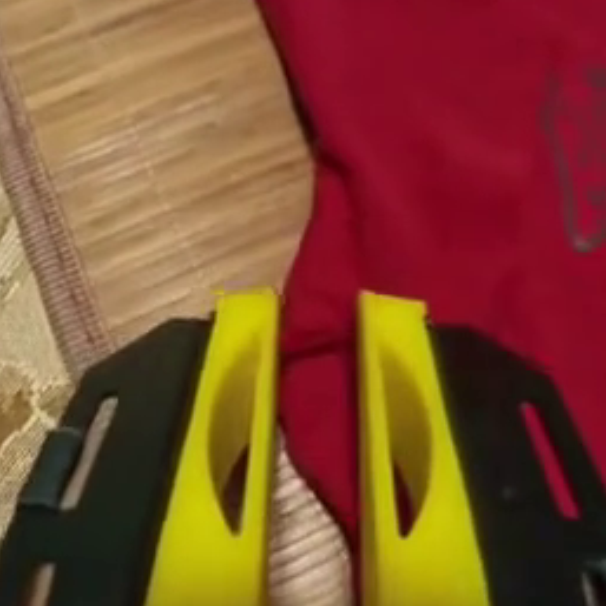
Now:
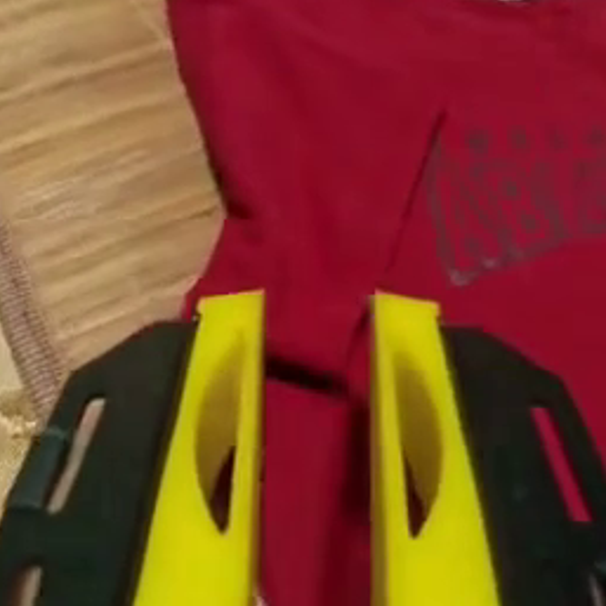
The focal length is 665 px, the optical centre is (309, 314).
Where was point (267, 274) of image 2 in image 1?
[356, 237]
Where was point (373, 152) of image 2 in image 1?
[480, 91]
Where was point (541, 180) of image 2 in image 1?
out of view
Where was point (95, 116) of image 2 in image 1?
[154, 55]
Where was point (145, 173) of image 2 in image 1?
[210, 122]
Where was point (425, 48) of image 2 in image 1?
out of view
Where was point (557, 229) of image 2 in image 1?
out of view
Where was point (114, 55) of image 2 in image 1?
out of view
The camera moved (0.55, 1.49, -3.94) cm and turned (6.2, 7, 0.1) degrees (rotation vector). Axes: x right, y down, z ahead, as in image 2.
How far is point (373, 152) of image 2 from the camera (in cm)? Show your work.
In image 1: (480, 91)
Lens distortion: too large to triangulate
Depth ~ 28.8 cm
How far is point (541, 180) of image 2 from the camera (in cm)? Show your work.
In image 1: out of view, so can't triangulate
Depth ~ 30.1 cm
